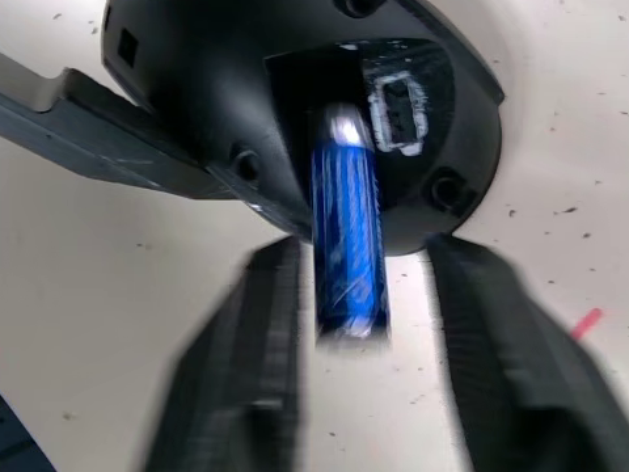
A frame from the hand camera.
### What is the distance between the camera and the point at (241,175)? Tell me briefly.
It's about 4.4 in away.

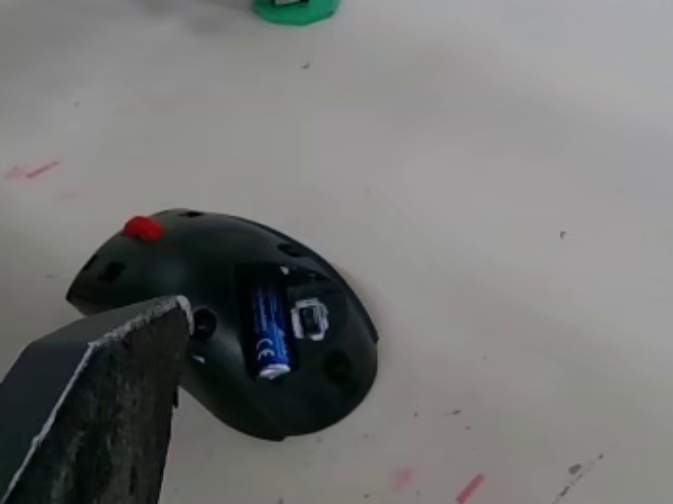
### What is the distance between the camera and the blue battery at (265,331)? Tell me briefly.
It's about 8.8 in away.

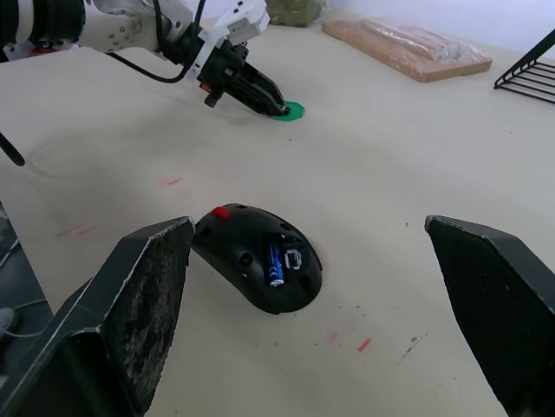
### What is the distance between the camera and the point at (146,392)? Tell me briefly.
It's about 2.7 in away.

